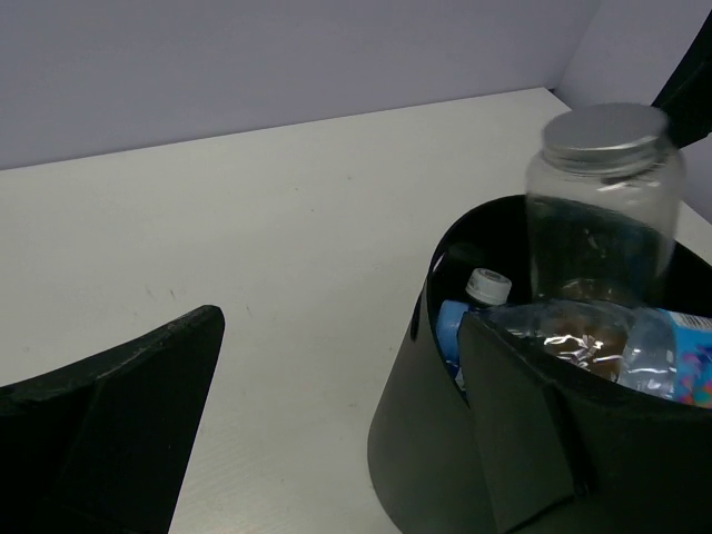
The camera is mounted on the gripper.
lens-to-bin @ (422, 445) distance: 25.5 centimeters
left or right from the fingertips to the bin @ (422, 445): Right
